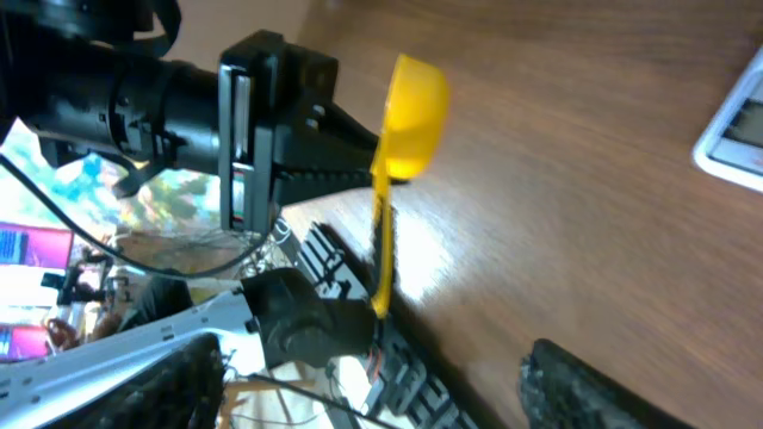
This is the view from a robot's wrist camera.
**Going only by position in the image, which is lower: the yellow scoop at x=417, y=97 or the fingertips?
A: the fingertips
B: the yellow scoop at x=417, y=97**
A

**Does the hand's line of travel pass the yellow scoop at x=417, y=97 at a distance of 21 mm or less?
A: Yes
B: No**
B

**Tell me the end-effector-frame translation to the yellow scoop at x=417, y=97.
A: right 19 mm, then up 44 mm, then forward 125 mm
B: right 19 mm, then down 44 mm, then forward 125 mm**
A

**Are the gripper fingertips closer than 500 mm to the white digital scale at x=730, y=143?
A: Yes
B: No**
A

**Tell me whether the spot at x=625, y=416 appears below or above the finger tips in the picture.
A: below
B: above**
A

